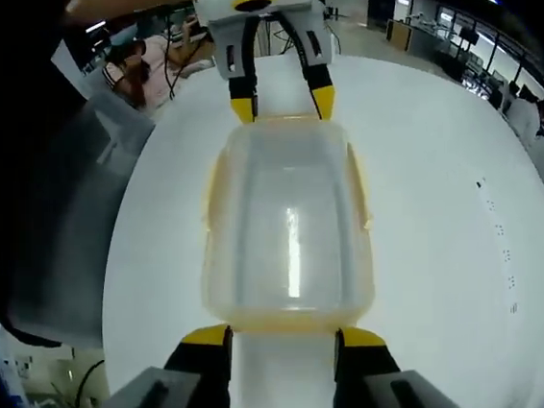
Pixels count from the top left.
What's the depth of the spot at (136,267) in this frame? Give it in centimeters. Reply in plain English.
It's roughly 20.3 centimetres from the lens.
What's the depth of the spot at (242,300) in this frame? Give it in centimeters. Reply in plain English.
It's roughly 14.6 centimetres from the lens.
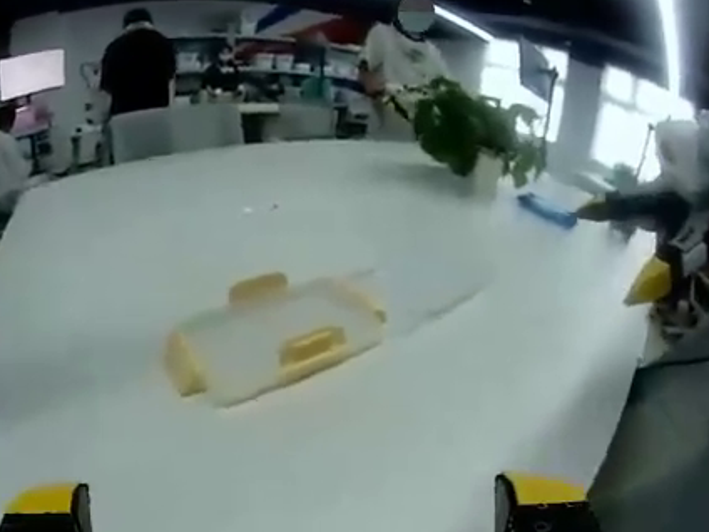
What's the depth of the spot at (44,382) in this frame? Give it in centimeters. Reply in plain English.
It's roughly 20.3 centimetres from the lens.
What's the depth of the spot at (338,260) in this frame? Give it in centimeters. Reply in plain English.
It's roughly 45.2 centimetres from the lens.
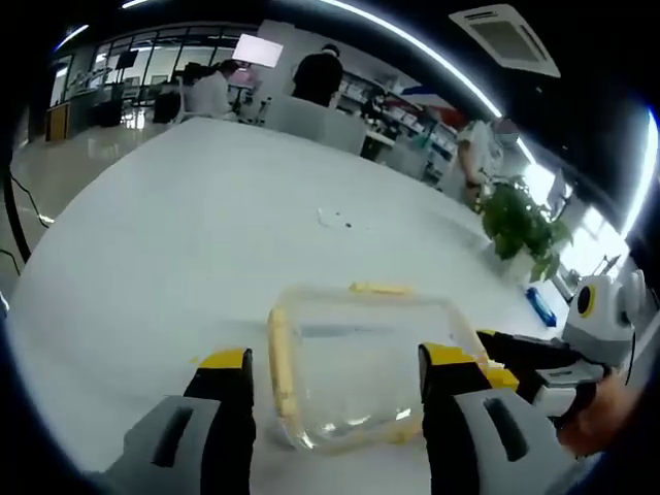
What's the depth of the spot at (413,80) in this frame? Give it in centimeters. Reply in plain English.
It's roughly 396.4 centimetres from the lens.
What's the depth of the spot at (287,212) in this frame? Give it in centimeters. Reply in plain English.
It's roughly 33.6 centimetres from the lens.
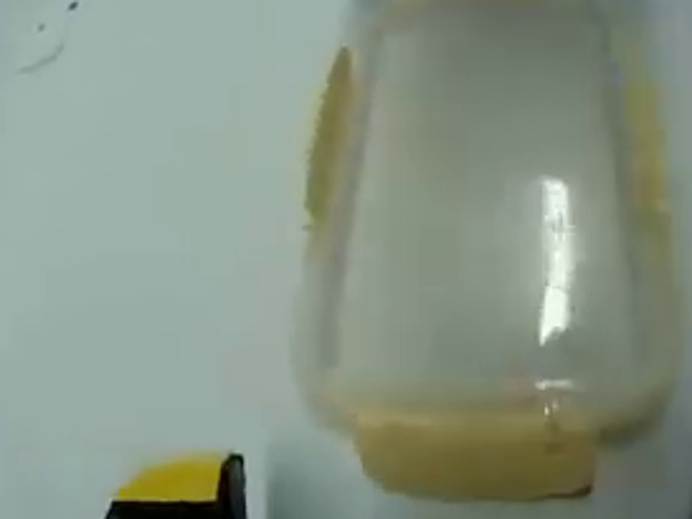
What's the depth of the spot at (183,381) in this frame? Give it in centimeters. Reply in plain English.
It's roughly 17.8 centimetres from the lens.
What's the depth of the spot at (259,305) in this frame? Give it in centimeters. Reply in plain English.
It's roughly 17.9 centimetres from the lens.
